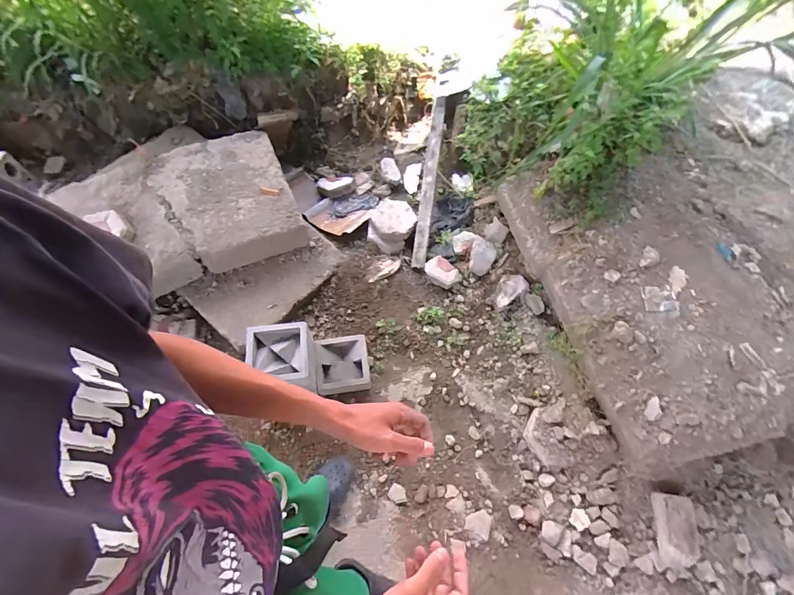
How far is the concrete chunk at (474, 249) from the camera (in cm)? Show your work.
Edges: (458, 233), (488, 271)
Actual span: about 22.7 cm
Span in the image = sqrt((488 - 458)^2 + (271 - 233)^2) = 48 px
Focal length: about 370 px
Depth = focal length * actual span / span in the image = 370 * 22.7 / 48 = 175.0 cm
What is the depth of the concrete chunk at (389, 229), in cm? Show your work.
Edges: (392, 199), (392, 254)
Actual span: about 26.4 cm
Span in the image = 254 - 199 = 55 px
Depth = focal length * actual span / span in the image = 370 * 26.4 / 55 = 177.6 cm
